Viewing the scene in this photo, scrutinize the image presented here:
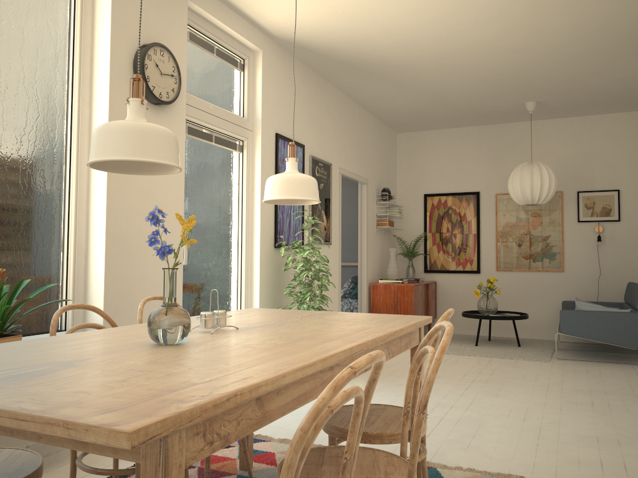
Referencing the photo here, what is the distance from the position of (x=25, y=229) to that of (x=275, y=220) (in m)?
2.26

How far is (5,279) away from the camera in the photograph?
8.10ft

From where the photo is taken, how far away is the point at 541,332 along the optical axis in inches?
285

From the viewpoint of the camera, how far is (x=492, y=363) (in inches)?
215

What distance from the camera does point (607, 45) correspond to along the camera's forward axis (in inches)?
191

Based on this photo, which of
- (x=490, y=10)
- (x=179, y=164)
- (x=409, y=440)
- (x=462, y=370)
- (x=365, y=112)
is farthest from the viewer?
(x=365, y=112)

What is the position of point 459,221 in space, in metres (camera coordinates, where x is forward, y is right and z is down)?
(7.74, 1.97, -0.19)

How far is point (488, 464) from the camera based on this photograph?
8.89 ft

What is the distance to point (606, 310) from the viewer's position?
18.0 feet

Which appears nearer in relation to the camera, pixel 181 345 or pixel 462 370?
pixel 181 345

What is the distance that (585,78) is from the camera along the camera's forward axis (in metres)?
5.69

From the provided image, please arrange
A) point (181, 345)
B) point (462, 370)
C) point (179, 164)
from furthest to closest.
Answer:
point (462, 370), point (181, 345), point (179, 164)

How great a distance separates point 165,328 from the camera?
149 centimetres

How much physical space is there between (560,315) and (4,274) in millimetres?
4985

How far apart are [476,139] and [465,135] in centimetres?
17

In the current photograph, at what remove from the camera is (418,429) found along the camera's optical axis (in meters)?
1.35

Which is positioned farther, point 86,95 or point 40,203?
point 86,95

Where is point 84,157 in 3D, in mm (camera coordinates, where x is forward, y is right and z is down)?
(3079, -1307, -434)

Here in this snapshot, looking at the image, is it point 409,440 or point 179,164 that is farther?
point 409,440

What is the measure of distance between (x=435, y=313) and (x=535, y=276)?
1.42 metres

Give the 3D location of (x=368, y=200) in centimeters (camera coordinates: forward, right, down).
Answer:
(699, 63, -44)

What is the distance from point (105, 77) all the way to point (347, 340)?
2265 mm

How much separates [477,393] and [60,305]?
2985 millimetres
